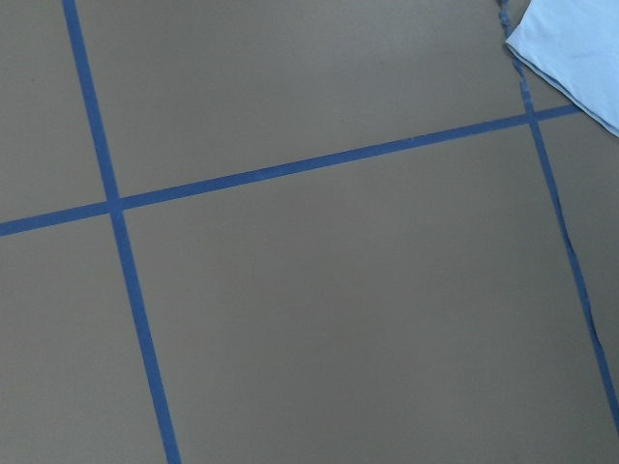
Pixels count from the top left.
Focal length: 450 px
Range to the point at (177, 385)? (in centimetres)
35.9
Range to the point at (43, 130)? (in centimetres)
35.8
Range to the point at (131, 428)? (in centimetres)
34.8
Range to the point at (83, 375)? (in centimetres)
34.6
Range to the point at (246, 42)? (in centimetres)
39.9
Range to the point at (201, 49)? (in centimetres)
39.0
